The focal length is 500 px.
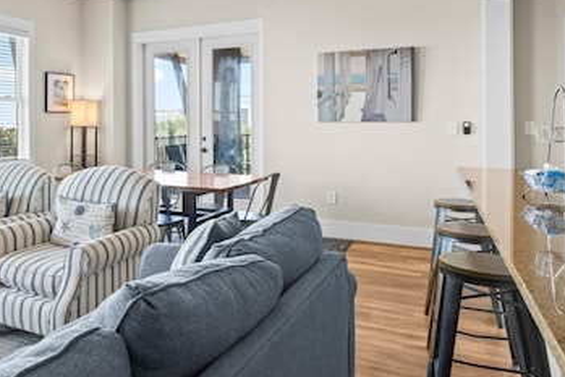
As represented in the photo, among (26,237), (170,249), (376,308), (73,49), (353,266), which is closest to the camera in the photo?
(170,249)

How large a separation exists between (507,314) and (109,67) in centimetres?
497

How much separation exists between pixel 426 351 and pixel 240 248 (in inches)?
69.9

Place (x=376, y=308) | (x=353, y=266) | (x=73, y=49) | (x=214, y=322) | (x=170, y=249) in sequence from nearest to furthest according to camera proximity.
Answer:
(x=214, y=322) → (x=170, y=249) → (x=376, y=308) → (x=353, y=266) → (x=73, y=49)

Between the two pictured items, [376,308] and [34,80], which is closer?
[376,308]

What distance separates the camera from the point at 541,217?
6.29ft

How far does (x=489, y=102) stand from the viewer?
457 centimetres

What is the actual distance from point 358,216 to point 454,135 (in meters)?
1.16

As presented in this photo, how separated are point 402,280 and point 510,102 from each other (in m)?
1.80

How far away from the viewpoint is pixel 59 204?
2.94 meters

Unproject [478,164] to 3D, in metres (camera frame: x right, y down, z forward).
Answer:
(1.69, -0.25, 4.83)

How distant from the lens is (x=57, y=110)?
5489 millimetres

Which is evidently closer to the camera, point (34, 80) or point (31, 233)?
point (31, 233)

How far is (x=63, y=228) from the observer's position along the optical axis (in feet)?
9.43

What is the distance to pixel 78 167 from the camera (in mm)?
5874

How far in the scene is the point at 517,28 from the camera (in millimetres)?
4708

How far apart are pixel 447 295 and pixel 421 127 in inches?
125

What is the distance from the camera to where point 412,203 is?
5.04 m

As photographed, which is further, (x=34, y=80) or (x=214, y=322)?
(x=34, y=80)

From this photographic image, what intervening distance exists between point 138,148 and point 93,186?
3.22 metres

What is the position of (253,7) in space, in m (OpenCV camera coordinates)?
(-0.33, -2.04, 5.49)

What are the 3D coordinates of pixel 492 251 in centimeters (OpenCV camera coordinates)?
(97, 28, 265)

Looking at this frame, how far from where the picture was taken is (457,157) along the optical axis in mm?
4885
